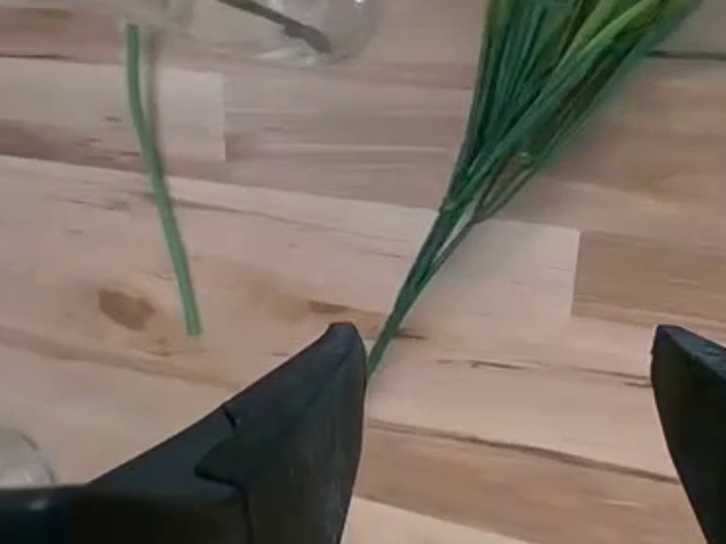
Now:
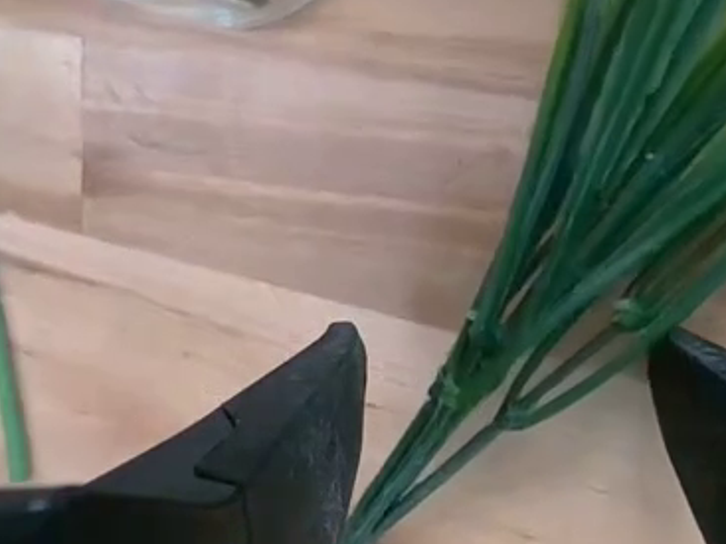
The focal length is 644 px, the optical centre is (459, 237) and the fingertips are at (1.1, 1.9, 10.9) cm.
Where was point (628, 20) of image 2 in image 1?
[511, 25]
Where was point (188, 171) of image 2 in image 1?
[290, 142]
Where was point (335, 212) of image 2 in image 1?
[375, 155]
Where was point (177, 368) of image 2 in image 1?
[286, 254]
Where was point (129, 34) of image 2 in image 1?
[252, 71]
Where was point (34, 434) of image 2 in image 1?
[200, 307]
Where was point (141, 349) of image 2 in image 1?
[265, 245]
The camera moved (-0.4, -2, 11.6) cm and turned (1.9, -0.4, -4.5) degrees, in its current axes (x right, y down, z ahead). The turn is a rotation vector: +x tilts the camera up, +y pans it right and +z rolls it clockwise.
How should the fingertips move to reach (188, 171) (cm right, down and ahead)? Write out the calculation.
Match in image 1: (290, 142)
Lens distortion: small
Corrected for the turn = (290, 142) rotated by (-1.9, 0.4, 4.5) degrees = (303, 151)
Shift in x = 303 - 188 = 115 px
Pixels from centre = 303 - 459 = -156 px
Depth = (focal length * move right - pixels from centre * move ahead) / shift = (644 * (-0.4) - (-156) * 11.6) / 115 = (-257.6 - (-1809.6)) / 115 = 1552 / 115 = 13.5 cm
Right of the camera = (x - centre x) * depth / focal length = (188 - 459) * 13.5 / 644 = -5.7 cm
Down from the camera = (y - centre y) * depth / focal length = (171 - 237) * 13.5 / 644 = -1.4 cm
From the fingertips = (right, down, depth) - fingertips = (-5.7, -1.4, 13.5) - (1.1, 1.9, 10.9) = (-6.8, -3.3, 2.6) cm
Is that point where the fingertips would close? no
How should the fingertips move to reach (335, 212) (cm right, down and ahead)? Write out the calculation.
Match in image 1: (375, 155)
Lens distortion: small
Corrected for the turn = (375, 155) rotated by (-1.9, 0.4, 4.5) degrees = (386, 171)
Shift in x = 386 - 335 = 51 px
Pixels from centre = 386 - 459 = -73 px
Depth = (focal length * move right - pixels from centre * move ahead) / shift = (644 * (-0.4) - (-73) * 11.6) / 51 = (-257.6 - (-846.8)) / 51 = 589.2 / 51 = 11.6 cm
Right of the camera = (x - centre x) * depth / focal length = (335 - 459) * 11.6 / 644 = -2.2 cm
Down from the camera = (y - centre y) * depth / focal length = (212 - 237) * 11.6 / 644 = -0.5 cm
From the fingertips = (right, down, depth) - fingertips = (-2.2, -0.5, 11.6) - (1.1, 1.9, 10.9) = (-3.3, -2.4, 0.7) cm
Is that point where the fingertips would close? no
